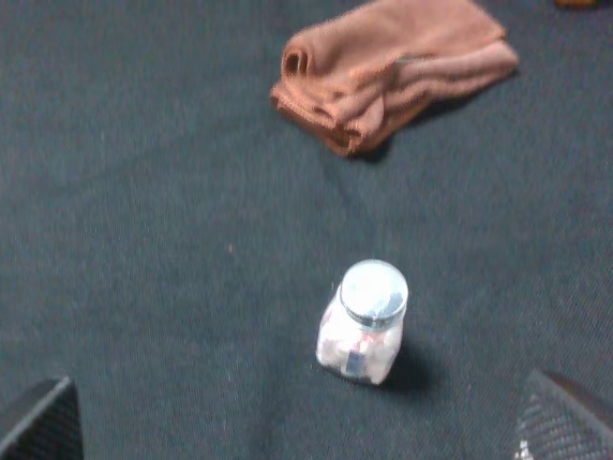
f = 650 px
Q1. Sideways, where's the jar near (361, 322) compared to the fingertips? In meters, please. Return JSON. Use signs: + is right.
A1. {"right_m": 0.037}

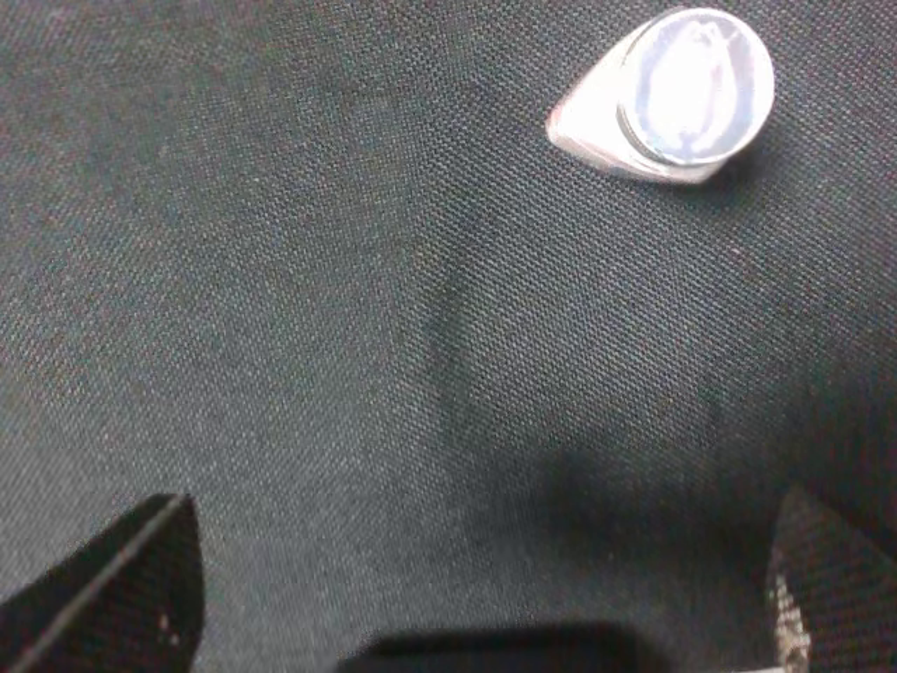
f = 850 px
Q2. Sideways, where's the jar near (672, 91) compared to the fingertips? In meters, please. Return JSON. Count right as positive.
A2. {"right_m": 0.041}

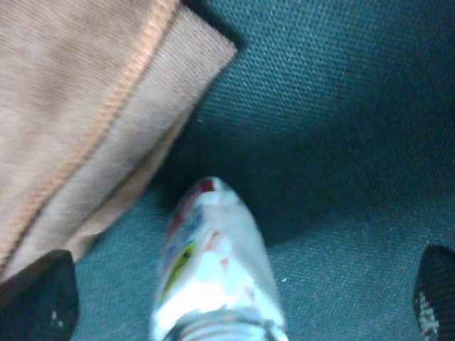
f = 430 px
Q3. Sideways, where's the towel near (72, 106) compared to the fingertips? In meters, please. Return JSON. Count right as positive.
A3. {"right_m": -0.050}

